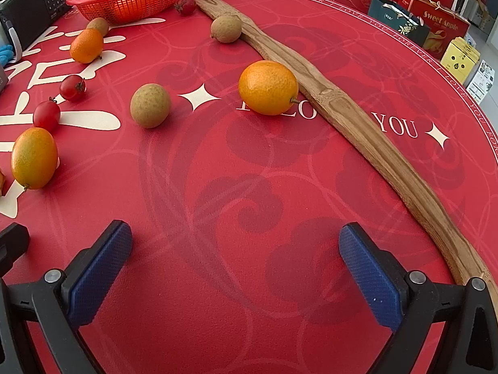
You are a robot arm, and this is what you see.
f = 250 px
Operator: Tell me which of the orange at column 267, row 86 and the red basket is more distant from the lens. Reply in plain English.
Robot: I'd go with the red basket.
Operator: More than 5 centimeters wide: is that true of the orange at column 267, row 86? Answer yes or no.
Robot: no
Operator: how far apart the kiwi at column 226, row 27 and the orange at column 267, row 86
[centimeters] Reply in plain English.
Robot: Looks like 9.7 centimeters.
